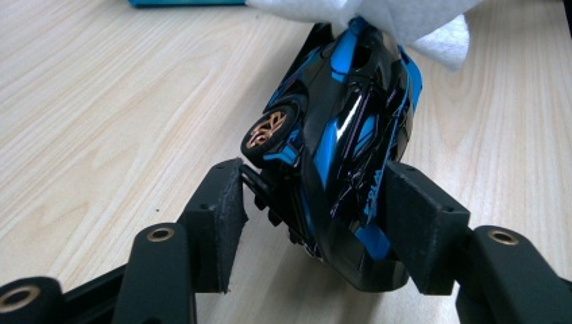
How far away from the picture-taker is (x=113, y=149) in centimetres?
17.2

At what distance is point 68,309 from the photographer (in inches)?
2.11

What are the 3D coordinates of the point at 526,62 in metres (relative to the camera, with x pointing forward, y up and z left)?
(0.189, 0.065, -0.157)

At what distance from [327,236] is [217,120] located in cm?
12.3

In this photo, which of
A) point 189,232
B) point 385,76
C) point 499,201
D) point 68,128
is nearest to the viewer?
point 189,232

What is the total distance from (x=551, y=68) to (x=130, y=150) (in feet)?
0.87

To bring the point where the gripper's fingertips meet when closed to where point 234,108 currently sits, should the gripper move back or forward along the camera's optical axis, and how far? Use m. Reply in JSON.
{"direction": "forward", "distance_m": 0.071}

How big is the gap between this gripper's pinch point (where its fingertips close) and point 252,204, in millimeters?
36

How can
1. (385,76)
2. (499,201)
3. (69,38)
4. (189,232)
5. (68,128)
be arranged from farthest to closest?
(69,38) → (68,128) → (499,201) → (385,76) → (189,232)

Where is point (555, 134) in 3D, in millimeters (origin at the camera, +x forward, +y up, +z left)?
(155, 15, -144)

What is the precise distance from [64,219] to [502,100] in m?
0.25

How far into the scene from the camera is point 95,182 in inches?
6.25

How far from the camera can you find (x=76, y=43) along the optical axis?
0.24 m

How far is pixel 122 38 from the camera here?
9.50 inches

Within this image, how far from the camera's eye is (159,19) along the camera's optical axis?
0.833ft

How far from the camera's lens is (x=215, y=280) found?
0.07 m

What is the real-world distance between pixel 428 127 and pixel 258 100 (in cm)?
10.2

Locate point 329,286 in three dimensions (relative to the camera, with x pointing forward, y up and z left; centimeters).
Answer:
(12.0, -5.1, -1.8)

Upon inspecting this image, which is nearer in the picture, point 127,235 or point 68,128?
point 127,235

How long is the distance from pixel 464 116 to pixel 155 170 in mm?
177

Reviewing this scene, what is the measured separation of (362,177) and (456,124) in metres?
0.11

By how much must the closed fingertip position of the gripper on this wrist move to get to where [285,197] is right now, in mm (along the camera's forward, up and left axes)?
(-35, -2, 10)

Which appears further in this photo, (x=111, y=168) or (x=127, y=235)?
(x=111, y=168)

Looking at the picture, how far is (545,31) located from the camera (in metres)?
0.20

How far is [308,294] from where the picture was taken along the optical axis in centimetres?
11.9

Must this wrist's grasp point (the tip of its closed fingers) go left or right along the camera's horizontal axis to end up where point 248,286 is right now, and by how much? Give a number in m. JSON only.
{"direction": "left", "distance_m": 0.025}

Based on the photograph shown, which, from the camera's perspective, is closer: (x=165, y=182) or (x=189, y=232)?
(x=189, y=232)
